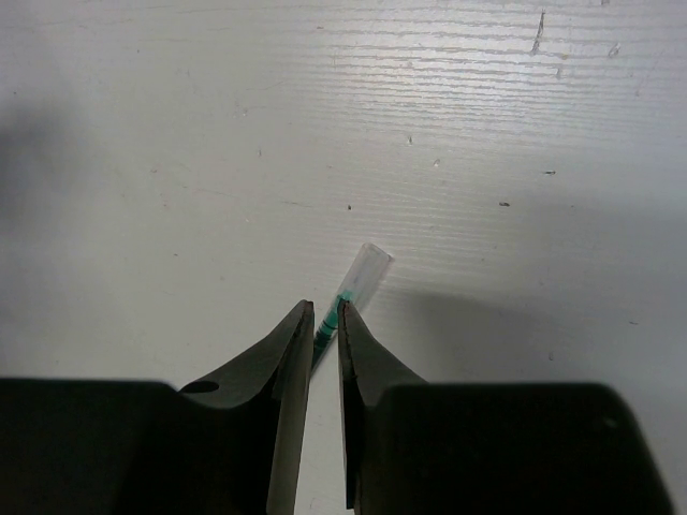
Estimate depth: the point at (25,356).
roughly 362 mm
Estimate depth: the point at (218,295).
roughly 261 mm
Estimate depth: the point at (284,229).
roughly 231 mm
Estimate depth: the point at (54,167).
roughly 290 mm
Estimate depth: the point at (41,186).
roughly 300 mm
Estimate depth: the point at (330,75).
roughly 201 mm
